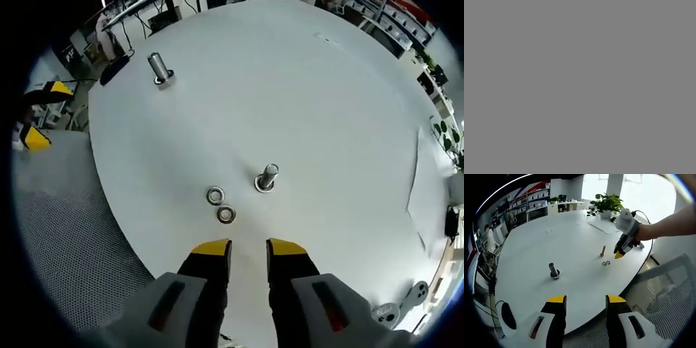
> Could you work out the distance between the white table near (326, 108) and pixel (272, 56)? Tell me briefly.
Estimated: 5.5 inches.
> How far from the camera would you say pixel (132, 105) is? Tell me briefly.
That's 7.9 inches.
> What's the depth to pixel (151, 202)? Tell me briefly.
6.2 inches or so.
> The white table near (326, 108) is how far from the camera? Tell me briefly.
The white table near (326, 108) sits about 7.2 inches away.
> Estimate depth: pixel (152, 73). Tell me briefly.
It's roughly 8.7 inches from the lens.
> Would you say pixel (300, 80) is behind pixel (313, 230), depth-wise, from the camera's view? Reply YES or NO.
YES
